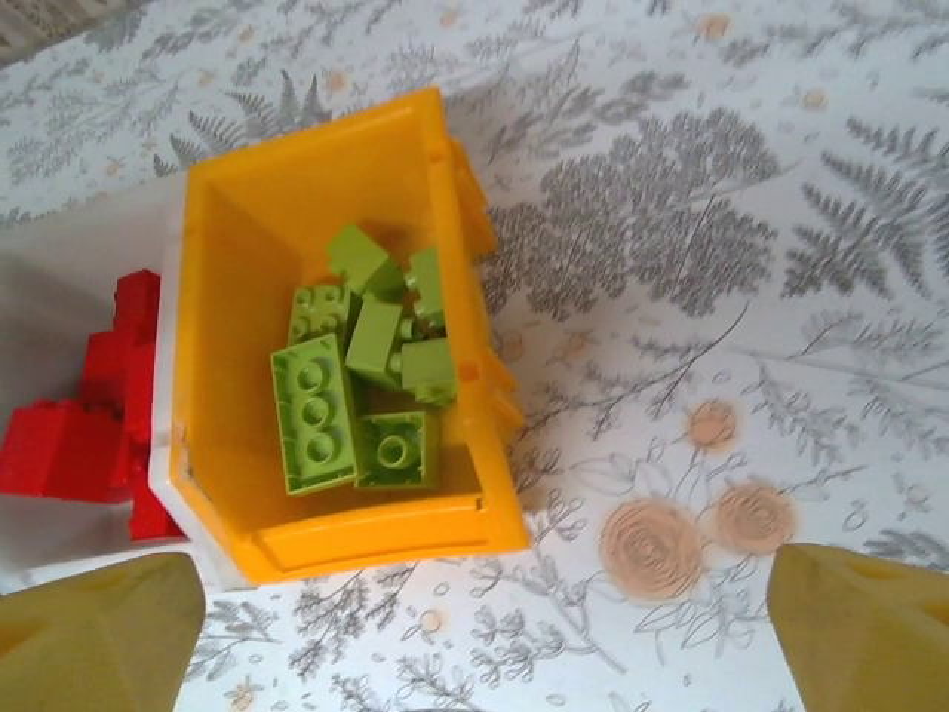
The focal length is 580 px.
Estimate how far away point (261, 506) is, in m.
0.239
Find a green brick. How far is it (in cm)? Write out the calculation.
Location: (401, 441)
Opposite edges: (397, 414), (397, 488)
Apparent size = 488 - 414 = 74 px
Actual size ≈ 3.2 cm
Distance = focal length · actual size / apparent size = 580 · 3.2 / 74 = 25.1 cm
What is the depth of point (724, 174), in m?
0.268
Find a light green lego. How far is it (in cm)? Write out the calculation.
Location: (321, 444)
Opposite edges: (308, 341), (326, 487)
Apparent size = √((326 - 308)² + (487 - 341)²) = 147 px
Actual size ≈ 6.4 cm
Distance = focal length · actual size / apparent size = 580 · 6.4 / 147 = 25.3 cm
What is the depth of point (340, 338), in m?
0.274
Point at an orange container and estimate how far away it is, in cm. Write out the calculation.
Location: (383, 169)
Opposite edges: (304, 132), (361, 565)
Apparent size = √((361 - 304)² + (565 - 132)²) = 437 px
Actual size ≈ 17.8 cm
Distance = focal length · actual size / apparent size = 580 · 17.8 / 437 = 23.6 cm
